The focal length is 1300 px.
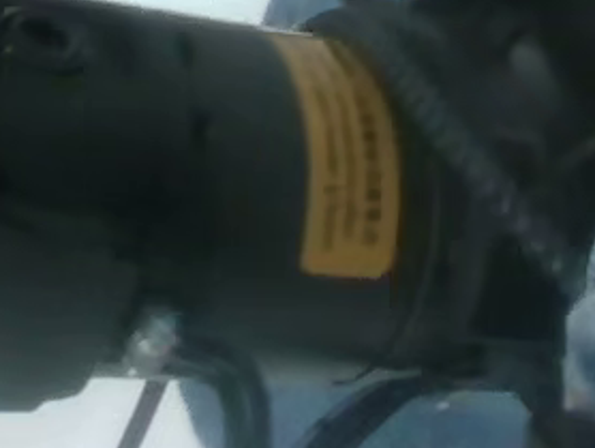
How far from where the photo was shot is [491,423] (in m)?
0.349

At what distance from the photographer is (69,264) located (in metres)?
0.196

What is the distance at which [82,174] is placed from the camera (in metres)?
0.197

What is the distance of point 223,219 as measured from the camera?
0.208 m

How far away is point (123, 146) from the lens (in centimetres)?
20.0

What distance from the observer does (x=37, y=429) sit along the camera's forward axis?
546 millimetres

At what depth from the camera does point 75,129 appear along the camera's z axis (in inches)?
7.74

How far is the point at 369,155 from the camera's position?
0.719ft

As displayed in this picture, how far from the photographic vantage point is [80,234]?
197 millimetres
